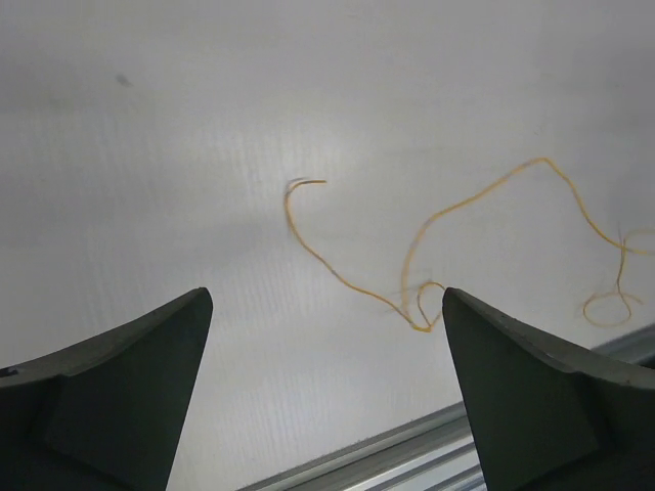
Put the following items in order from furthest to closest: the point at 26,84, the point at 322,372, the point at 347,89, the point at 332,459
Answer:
1. the point at 332,459
2. the point at 322,372
3. the point at 347,89
4. the point at 26,84

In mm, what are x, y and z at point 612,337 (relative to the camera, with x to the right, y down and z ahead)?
(316, 85, 415)

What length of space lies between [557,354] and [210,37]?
0.711 feet

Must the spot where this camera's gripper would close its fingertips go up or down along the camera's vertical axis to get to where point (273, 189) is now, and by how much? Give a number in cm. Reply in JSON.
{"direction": "up", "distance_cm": 5.8}

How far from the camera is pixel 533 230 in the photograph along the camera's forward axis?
1.093 ft

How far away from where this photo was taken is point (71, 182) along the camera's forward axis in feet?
0.665

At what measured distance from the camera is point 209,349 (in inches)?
9.92

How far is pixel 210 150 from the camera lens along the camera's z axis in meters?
0.224

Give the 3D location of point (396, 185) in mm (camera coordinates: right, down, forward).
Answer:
(54, -49, 274)

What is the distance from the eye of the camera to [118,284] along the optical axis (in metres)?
0.223

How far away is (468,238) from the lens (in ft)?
1.013

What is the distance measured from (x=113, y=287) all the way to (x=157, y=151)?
7.9 centimetres

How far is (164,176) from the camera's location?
218 millimetres

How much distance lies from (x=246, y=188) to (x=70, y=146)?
9.0 centimetres

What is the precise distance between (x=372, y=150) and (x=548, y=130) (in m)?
0.164

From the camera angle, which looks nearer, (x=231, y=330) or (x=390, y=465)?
(x=231, y=330)

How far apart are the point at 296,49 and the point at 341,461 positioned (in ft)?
0.982

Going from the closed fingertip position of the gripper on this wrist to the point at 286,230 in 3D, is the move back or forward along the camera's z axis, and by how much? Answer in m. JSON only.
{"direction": "forward", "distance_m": 0.102}

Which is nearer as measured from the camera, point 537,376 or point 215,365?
point 537,376

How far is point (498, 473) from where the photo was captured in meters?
0.100

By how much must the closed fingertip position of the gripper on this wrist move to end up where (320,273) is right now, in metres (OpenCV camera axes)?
(0.003, -0.006, 0.118)

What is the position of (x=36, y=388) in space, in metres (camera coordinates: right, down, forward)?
(-0.045, 0.021, 0.065)

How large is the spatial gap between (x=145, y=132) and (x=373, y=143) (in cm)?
13.6

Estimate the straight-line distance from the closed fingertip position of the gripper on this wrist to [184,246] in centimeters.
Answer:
11.4

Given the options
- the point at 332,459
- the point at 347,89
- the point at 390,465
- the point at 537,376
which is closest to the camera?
the point at 537,376

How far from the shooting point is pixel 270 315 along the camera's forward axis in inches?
10.30

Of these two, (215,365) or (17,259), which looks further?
(215,365)
